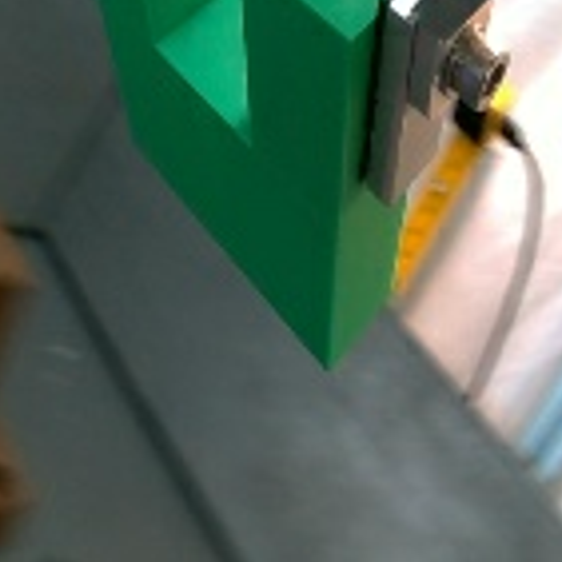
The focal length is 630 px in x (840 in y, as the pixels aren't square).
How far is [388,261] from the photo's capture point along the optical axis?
6.79 inches

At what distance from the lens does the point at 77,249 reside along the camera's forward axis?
58.7 cm

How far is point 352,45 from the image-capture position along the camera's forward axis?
10.9cm

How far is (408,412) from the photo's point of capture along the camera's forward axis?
0.507 meters

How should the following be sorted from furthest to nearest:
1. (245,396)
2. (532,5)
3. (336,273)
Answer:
(532,5) → (245,396) → (336,273)

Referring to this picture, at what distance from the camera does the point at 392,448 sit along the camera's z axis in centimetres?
49.5

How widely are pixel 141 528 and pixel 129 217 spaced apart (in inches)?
9.30

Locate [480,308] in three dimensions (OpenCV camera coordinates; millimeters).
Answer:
(185, 19, 576)

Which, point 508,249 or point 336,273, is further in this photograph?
point 508,249

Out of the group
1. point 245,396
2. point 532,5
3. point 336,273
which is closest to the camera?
point 336,273

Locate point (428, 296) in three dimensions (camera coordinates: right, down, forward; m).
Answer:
(0.142, 0.011, 0.596)

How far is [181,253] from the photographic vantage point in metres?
0.574

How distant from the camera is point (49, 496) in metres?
0.410

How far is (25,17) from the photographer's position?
1.862ft

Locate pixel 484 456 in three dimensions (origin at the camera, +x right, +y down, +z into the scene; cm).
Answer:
(16.0, 10.3, 49.1)

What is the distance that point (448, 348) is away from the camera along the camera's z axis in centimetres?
58.9

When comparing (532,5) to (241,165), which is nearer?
(241,165)

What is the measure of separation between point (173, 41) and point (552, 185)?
0.459 m

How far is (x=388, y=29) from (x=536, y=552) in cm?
43.1

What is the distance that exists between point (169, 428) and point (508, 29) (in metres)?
0.404

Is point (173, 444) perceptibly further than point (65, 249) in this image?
No

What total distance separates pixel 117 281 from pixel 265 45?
18.30 inches

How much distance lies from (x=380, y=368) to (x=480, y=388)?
113 mm
